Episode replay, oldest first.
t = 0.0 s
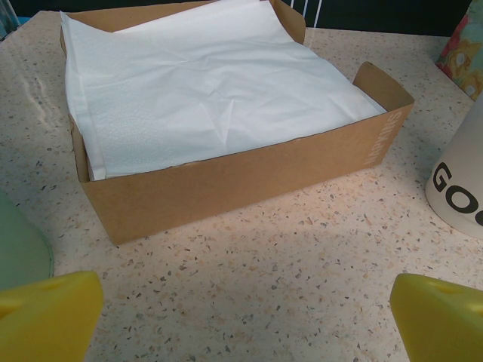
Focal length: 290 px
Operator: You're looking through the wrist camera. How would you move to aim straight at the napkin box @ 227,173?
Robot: 1.1 centimetres left, 0.1 centimetres up.
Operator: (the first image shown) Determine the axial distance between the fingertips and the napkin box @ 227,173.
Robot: 8.2 centimetres.
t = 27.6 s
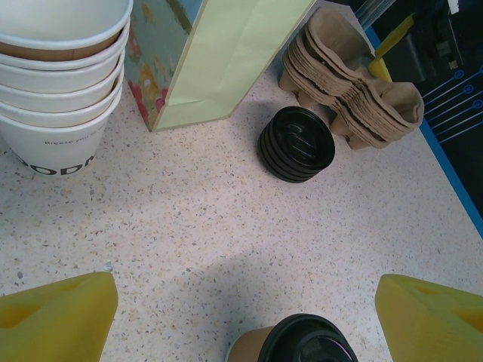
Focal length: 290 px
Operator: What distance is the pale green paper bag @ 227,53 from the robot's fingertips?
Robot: 21.9 centimetres.
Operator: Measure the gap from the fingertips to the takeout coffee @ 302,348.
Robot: 13.7 centimetres.
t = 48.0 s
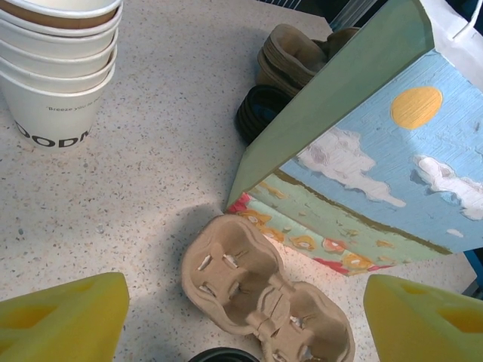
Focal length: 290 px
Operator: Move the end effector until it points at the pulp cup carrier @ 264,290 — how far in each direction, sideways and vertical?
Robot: 2.0 centimetres right, 16.7 centimetres down.
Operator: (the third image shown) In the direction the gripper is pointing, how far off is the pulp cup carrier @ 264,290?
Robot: 15.2 centimetres.
